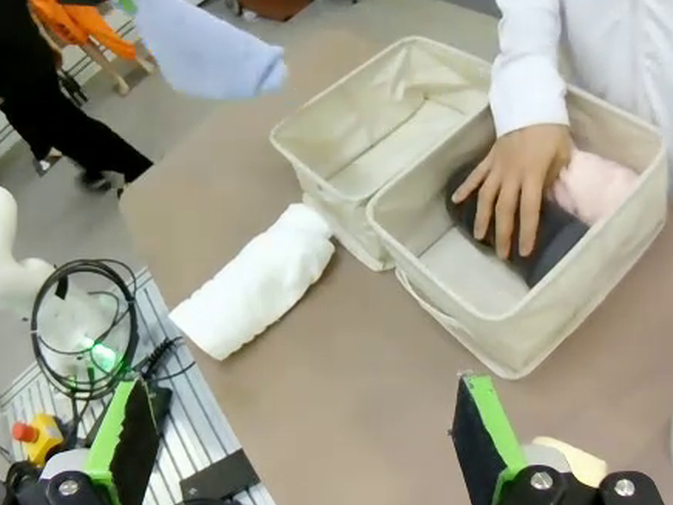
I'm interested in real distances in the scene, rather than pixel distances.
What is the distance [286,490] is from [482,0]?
8.432ft

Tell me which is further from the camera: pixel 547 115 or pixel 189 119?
pixel 189 119

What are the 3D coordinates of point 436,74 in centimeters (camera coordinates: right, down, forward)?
(15.4, -26.9, 81.8)

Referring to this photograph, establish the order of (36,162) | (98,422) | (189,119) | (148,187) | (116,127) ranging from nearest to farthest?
(98,422) < (148,187) < (189,119) < (116,127) < (36,162)

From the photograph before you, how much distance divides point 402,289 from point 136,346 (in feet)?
1.870

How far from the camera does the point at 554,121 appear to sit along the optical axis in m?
0.563

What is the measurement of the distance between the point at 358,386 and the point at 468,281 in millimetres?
180

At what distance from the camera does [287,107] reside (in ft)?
3.365

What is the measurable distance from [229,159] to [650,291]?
73.9 cm

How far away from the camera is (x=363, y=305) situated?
70.6 centimetres

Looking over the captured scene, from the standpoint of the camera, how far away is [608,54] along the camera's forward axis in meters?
0.573

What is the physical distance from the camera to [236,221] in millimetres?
896

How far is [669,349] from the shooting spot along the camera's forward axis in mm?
513

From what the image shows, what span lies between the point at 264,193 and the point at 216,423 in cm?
38.2

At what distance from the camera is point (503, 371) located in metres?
0.569

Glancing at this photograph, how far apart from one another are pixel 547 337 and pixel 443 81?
448 millimetres

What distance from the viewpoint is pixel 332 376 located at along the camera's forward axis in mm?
665

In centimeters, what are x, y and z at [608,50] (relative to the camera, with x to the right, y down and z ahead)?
(31.9, -23.0, 56.8)

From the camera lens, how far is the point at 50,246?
111.26 inches

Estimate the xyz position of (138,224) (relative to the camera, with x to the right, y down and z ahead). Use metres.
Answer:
(-0.371, -0.050, 1.004)

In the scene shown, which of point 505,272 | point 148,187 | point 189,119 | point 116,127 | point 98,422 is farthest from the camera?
point 116,127

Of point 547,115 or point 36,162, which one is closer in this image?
point 547,115

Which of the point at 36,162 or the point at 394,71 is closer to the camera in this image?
the point at 394,71
